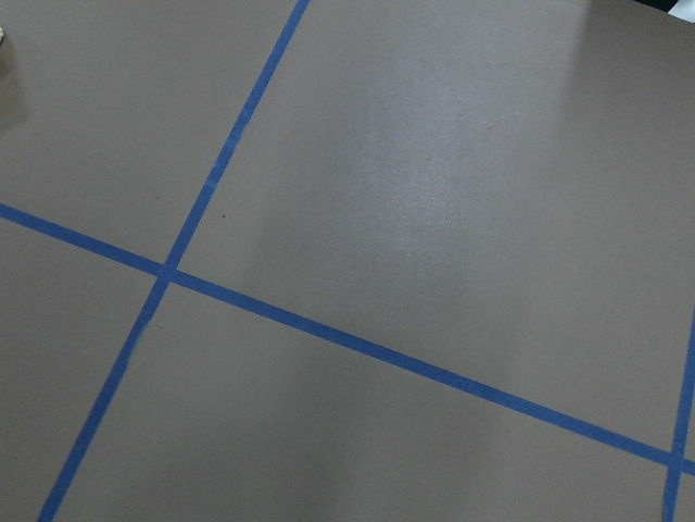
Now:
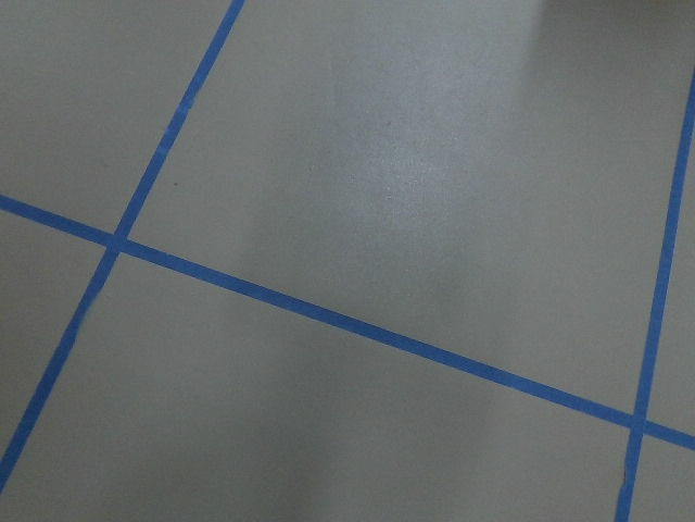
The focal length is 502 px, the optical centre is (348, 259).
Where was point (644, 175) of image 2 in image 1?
[680, 212]
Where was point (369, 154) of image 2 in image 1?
[410, 189]
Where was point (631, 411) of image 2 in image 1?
[668, 448]
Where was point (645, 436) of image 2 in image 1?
[684, 475]
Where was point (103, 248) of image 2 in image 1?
[154, 278]
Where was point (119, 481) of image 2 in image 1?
[168, 506]
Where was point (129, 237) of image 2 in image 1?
[179, 267]
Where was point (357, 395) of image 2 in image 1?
[398, 427]
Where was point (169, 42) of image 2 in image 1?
[218, 79]
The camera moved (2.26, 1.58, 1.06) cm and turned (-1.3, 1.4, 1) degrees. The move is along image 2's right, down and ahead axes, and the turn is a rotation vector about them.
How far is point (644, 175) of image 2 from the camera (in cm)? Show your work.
Match in image 1: (680, 212)
Lens distortion: small
With the camera's turn undone = (680, 212) rotated by (1.3, -1.4, -1) degrees = (662, 196)
Shift in y = 196 - 175 = 21 px
Pixels from centre = 196 - 259 = -63 px
Depth = (focal length * move down - pixels from centre * move ahead) / shift = (502 * 1.58 - (-63) * 1.06) / 21 = (793.16 - (-66.78)) / 21 = 859.94 / 21 = 40.9 cm
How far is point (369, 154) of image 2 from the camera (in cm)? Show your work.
Match in image 1: (410, 189)
Lens distortion: small
With the camera's turn undone = (410, 189) rotated by (1.3, -1.4, -1) degrees = (396, 177)
Shift in x = 396 - 369 = 27 px
Pixels from centre = 396 - 348 = 48 px
Depth = (focal length * move right - pixels from centre * move ahead) / shift = (502 * 2.26 - 48 * 1.06) / 27 = (1134.52 - 50.88) / 27 = 1083.64 / 27 = 40.1 cm
